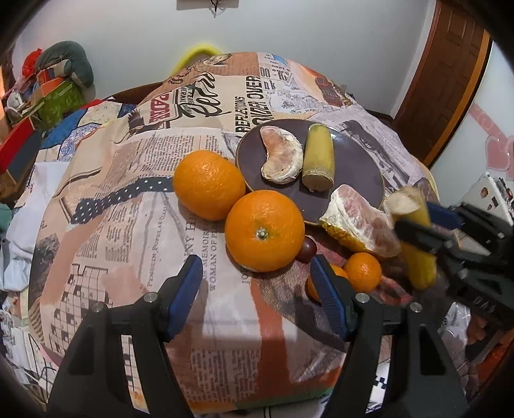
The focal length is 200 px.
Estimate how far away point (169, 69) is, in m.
1.076
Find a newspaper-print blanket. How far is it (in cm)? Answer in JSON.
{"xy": [254, 343], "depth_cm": 11.8}
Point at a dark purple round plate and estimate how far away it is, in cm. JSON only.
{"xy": [357, 170], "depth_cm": 24.6}
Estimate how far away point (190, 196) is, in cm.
14.9
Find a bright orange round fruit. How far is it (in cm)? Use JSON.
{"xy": [265, 228], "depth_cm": 13.4}
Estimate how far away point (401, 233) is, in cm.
12.0
